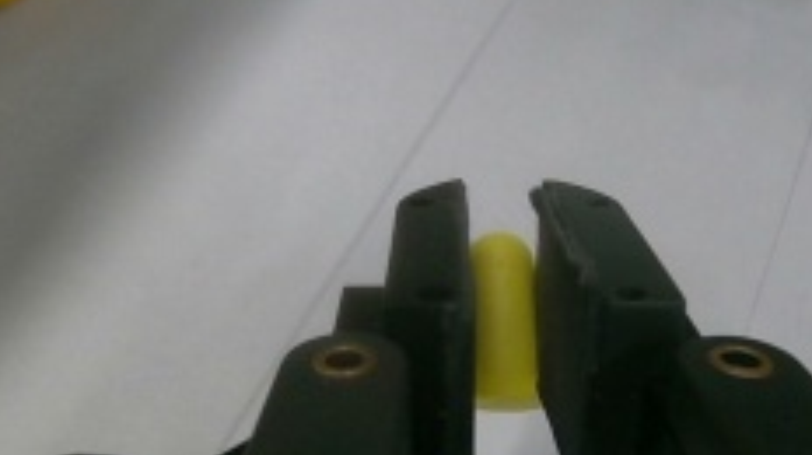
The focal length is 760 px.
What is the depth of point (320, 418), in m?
0.071
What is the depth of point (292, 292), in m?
0.177
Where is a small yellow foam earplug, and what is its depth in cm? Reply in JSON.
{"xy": [502, 253], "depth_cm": 10.6}
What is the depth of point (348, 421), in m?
0.071
